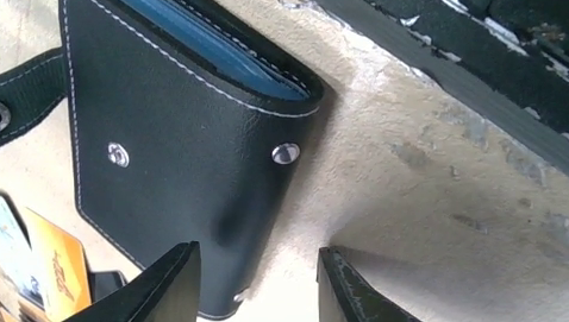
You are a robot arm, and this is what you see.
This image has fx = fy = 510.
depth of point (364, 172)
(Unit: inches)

About 5.0 inches from the camera.

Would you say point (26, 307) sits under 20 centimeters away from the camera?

No

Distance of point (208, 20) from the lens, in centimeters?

Close to 13.1 centimeters.

